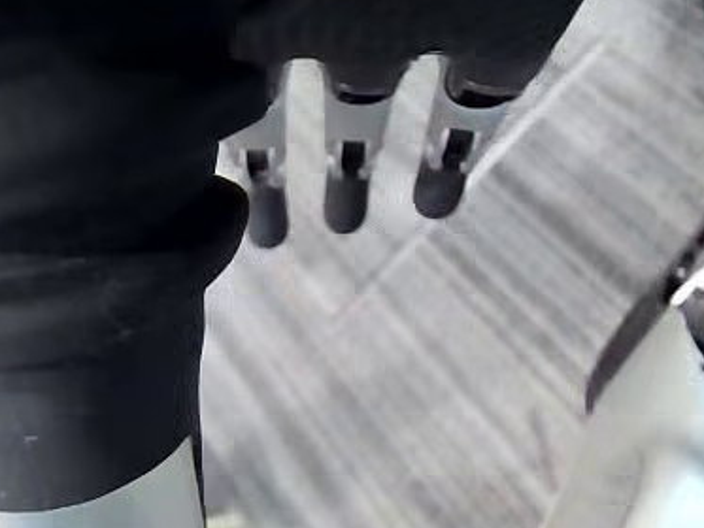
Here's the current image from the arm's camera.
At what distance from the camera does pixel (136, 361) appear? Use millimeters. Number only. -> 62
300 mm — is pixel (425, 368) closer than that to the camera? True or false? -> false
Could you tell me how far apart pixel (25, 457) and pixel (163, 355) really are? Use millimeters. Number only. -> 18
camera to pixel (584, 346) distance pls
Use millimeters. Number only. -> 439
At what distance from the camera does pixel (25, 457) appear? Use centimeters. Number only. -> 6
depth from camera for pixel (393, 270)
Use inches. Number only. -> 21
